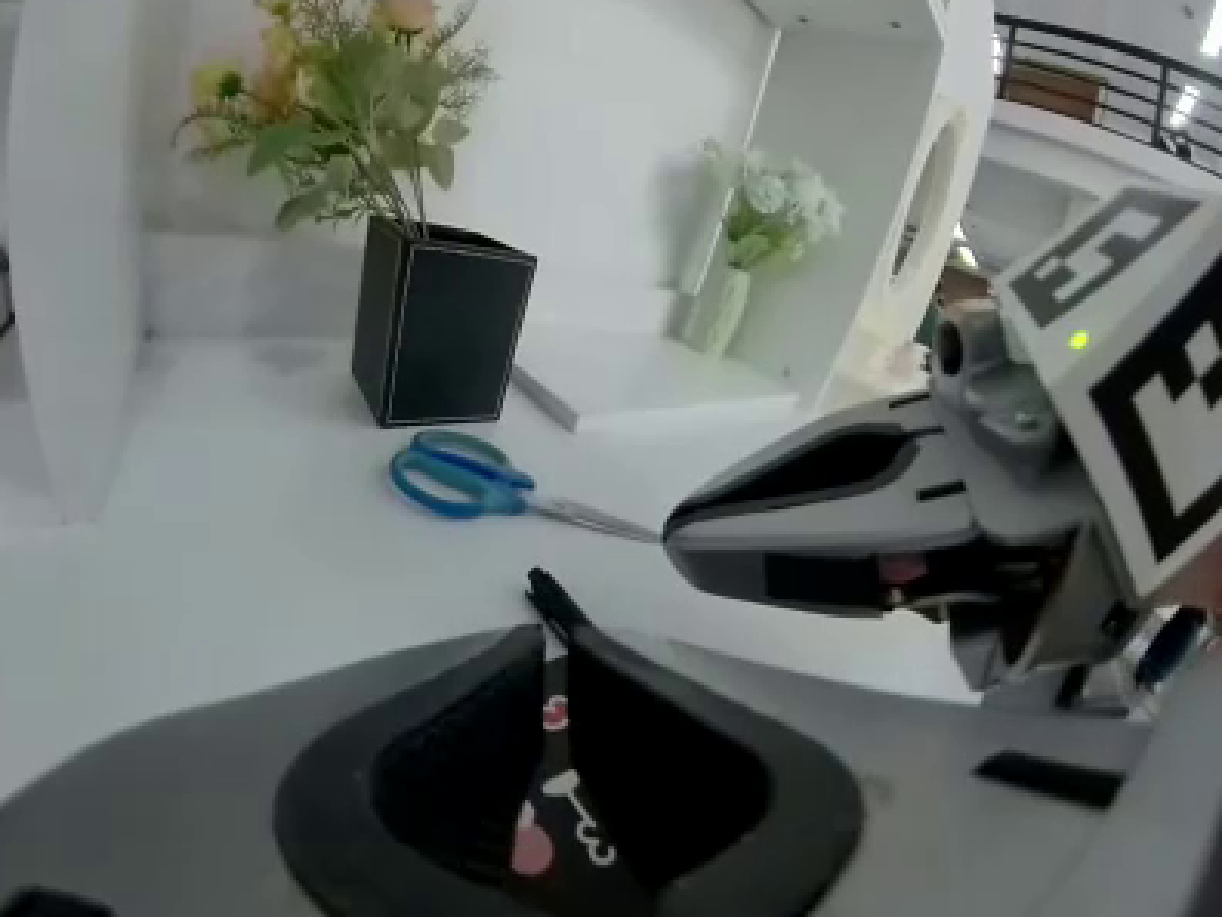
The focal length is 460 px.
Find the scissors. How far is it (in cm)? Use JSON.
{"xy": [482, 483], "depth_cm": 24.3}
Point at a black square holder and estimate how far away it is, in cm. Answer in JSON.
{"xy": [442, 297], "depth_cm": 26.1}
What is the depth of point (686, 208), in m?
0.616
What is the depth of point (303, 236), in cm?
34.7
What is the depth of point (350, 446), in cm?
25.6
